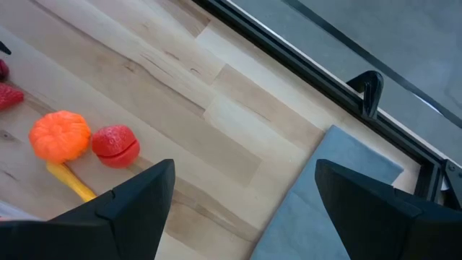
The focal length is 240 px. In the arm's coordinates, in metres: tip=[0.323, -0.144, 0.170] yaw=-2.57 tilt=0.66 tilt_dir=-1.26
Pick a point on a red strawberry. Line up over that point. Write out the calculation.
Red strawberry: at (11, 96)
Where the gripper would land: (208, 185)
Gap right in the picture ≈ -0.215 m
Gap up in the picture ≈ 0.087 m
Picture right, in the arm's axes = (cos(yaw), sin(yaw)) = (cos(-2.57), sin(-2.57)) = (-0.841, -0.541)
Picture up, in the arm's axes = (-sin(yaw), cos(yaw)) = (0.541, -0.841)
Move = gap right × picture right + gap up × picture up = -0.215 × (-0.841, -0.541) + 0.087 × (0.541, -0.841) = (0.228, 0.043) m
Goal = tip + move = (0.323, -0.144) + (0.228, 0.043) = (0.551, -0.101) m
Length of the move = √(0.228² + 0.043²) = 0.232 m
Lined up to begin with (within 0.02 m)? 0.232 ≥ 0.02, so no
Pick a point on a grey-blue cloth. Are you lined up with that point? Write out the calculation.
Grey-blue cloth: at (300, 237)
Where the gripper would land: (208, 185)
Gap right in the picture ≈ 0.114 m
Gap up in the picture ≈ -0.060 m
Picture right, in the arm's axes = (cos(yaw), sin(yaw)) = (cos(-2.57), sin(-2.57)) = (-0.841, -0.541)
Picture up, in the arm's axes = (-sin(yaw), cos(yaw)) = (0.541, -0.841)
Move = gap right × picture right + gap up × picture up = 0.114 × (-0.841, -0.541) + (-0.060) × (0.541, -0.841) = (-0.128, -0.011) m
Goal = tip + move = (0.323, -0.144) + (-0.128, -0.011) = (0.195, -0.155) m
Length of the move = √((-0.128)² + (-0.011)²) = 0.128 m
Lined up (within 0.02 m)? 0.128 ≥ 0.02, so no
